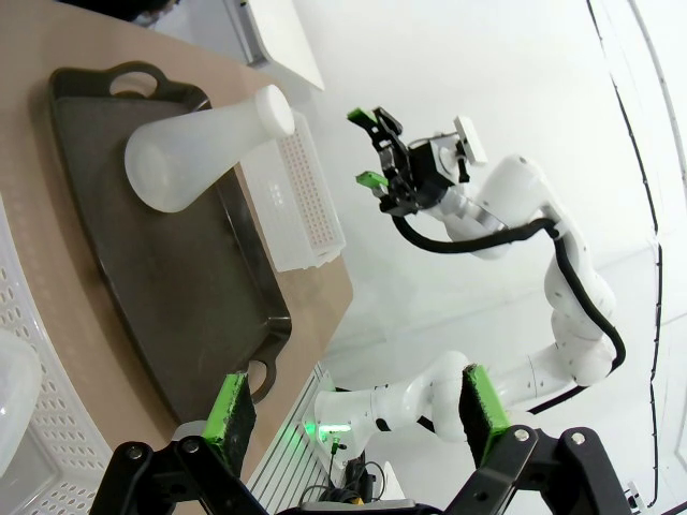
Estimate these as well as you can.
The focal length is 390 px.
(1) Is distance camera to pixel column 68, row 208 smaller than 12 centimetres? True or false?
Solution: False.
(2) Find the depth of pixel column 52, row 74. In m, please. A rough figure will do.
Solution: 0.25
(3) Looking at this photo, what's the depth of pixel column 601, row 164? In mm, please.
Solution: 1304
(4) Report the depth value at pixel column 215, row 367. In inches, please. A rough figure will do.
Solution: 17
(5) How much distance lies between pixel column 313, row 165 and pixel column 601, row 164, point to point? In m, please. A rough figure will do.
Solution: 1.24
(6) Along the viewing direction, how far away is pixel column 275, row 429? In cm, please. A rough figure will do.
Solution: 50
